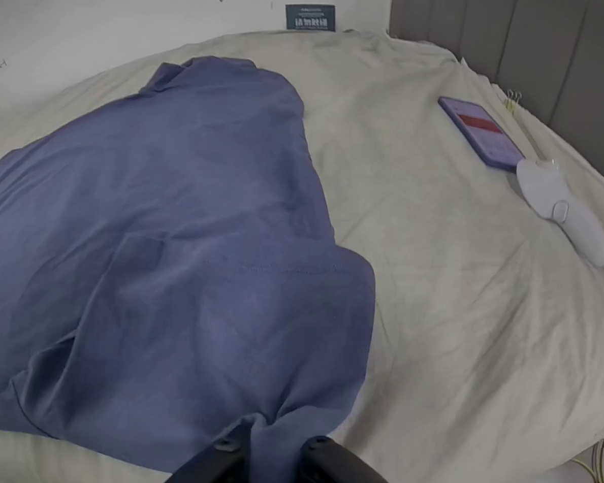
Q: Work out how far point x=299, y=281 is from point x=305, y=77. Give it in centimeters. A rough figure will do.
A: Approx. 38 centimetres
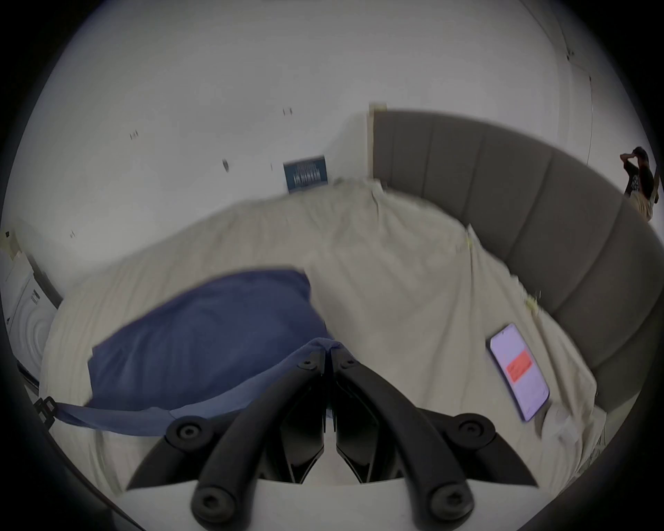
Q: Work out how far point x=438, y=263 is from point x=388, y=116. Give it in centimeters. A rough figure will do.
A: Approx. 53 centimetres
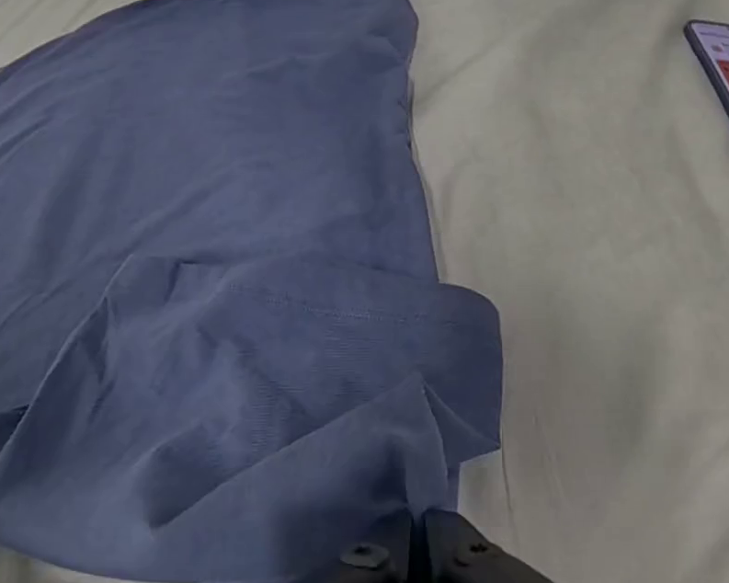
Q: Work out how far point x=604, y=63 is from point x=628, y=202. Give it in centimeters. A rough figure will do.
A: Approx. 12 centimetres
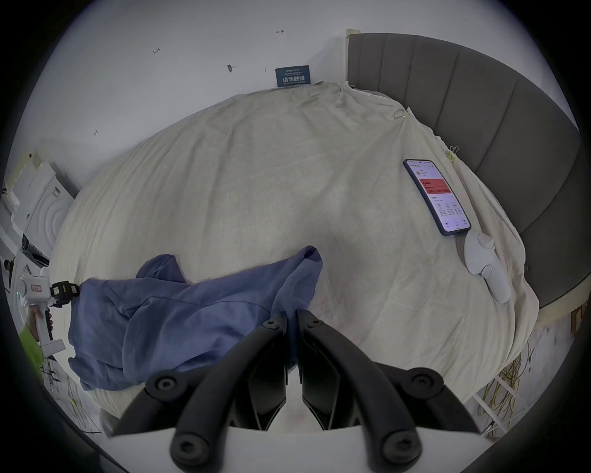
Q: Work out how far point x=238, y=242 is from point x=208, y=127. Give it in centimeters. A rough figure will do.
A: Approx. 48 centimetres
